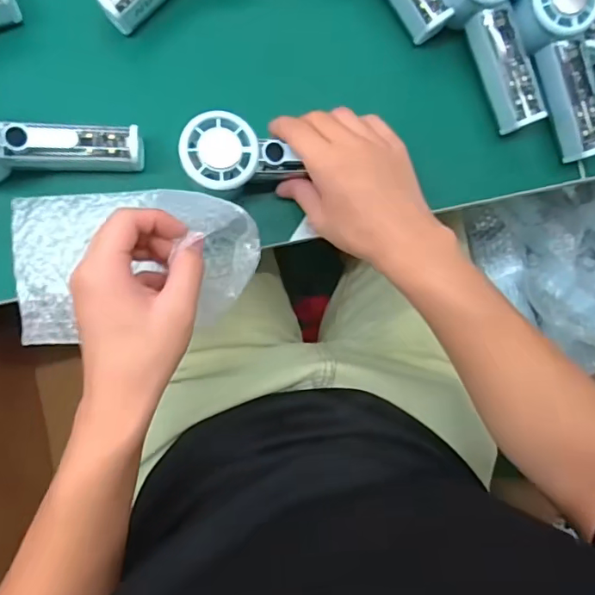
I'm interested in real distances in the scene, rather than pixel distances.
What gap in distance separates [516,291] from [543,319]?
2.56 inches

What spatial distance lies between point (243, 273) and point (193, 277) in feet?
0.199

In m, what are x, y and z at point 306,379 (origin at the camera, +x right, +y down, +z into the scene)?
(0.008, 0.074, 0.456)

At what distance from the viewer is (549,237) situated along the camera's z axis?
73.1 cm

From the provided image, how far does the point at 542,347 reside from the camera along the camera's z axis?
1.209ft

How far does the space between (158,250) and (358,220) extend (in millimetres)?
141

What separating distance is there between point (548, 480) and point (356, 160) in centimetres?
27.0

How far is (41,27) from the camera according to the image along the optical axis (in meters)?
0.424

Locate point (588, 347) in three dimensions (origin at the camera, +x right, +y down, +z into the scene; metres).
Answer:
(0.443, 0.076, 0.764)

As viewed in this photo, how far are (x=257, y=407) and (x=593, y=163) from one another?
1.377ft

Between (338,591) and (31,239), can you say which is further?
(31,239)

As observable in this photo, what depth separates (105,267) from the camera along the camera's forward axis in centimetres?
30.0

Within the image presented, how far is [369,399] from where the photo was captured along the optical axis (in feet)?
1.496

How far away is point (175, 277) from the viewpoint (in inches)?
12.67

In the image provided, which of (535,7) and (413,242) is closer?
(413,242)

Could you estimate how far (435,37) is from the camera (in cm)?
44.8

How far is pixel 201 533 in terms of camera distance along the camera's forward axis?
0.317 meters

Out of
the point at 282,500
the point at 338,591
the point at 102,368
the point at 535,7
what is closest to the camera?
the point at 338,591

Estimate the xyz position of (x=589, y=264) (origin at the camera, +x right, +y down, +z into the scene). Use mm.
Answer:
(435, -49, 749)

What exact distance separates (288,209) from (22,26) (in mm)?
266

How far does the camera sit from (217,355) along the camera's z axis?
49.8 centimetres

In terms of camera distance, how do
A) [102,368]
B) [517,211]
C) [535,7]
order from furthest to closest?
[517,211]
[535,7]
[102,368]

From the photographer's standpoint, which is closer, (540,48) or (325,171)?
(325,171)
